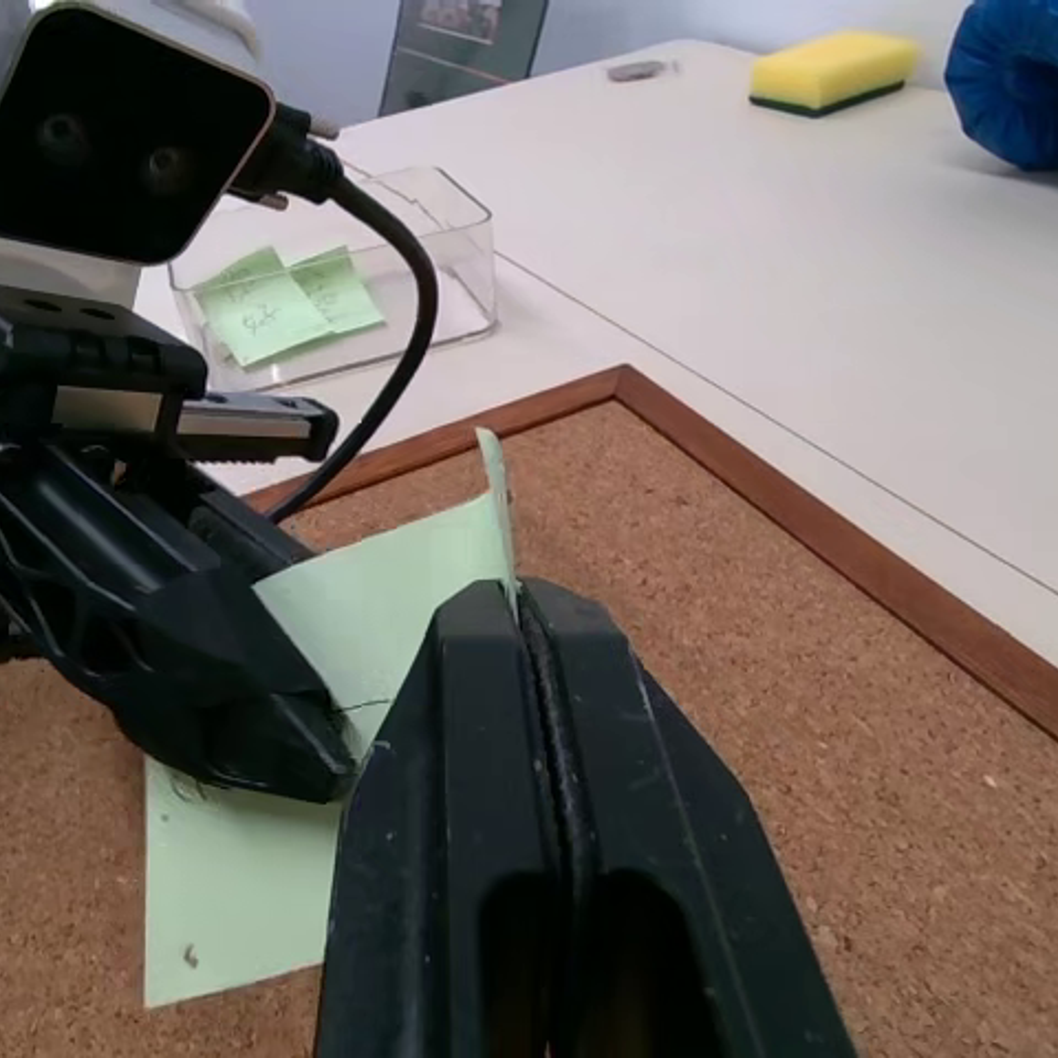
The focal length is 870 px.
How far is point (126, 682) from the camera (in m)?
0.108
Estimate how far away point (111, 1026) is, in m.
0.177
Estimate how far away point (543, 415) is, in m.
0.328
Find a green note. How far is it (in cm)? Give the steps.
Pixel: (258, 309)
Edges: (220, 341), (298, 287)
Size in pixels = √((298 − 220)² + (341 − 287)²) = 95 px
Actual size ≈ 4.6 cm
Depth = focal length × actual size / size in pixels = 870 × 4.6 / 95 = 42.1 cm
